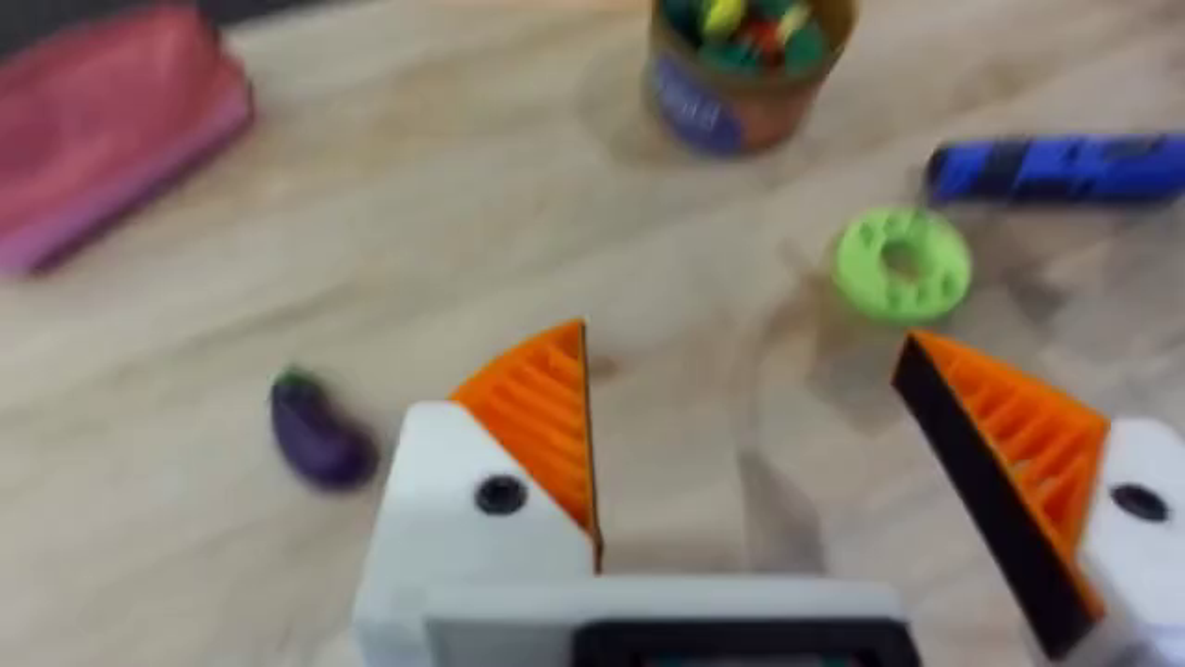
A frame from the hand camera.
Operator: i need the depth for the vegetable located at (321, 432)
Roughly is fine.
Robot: Approximately 0.40 meters.
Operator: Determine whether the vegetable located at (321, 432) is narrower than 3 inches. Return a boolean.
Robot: True
